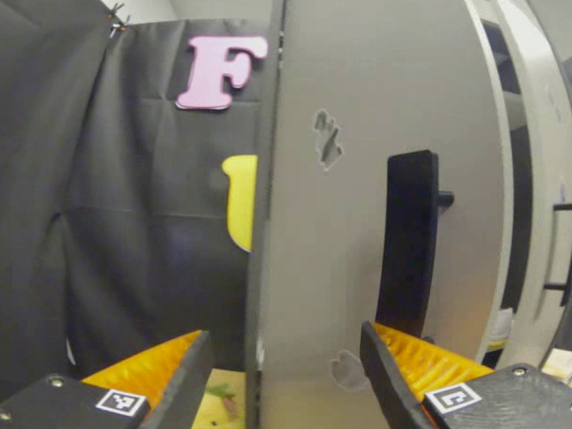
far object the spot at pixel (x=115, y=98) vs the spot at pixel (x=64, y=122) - the spot at pixel (x=115, y=98)
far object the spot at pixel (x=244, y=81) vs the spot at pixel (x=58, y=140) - the spot at pixel (x=244, y=81)
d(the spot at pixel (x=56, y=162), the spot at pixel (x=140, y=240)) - 386 mm
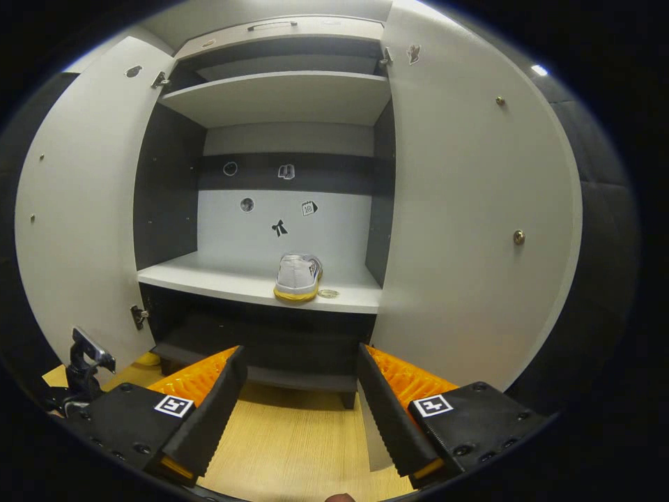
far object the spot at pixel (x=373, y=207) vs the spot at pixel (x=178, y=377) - the spot at pixel (x=373, y=207)
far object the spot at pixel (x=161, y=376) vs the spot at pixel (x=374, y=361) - the spot at pixel (x=161, y=376)
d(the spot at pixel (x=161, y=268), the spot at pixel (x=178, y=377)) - 418 mm
